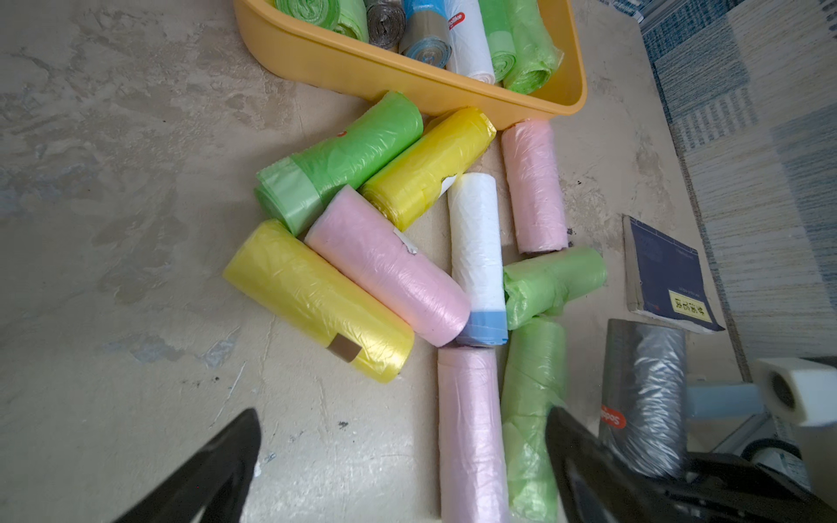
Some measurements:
Please say distance from gripper finger tip until the grey roll located at x=643, y=380. No need to be exact.
20 cm
In 3D, how far are the fingertips from the yellow roll located at x=277, y=271? No need to be exact.
12 cm
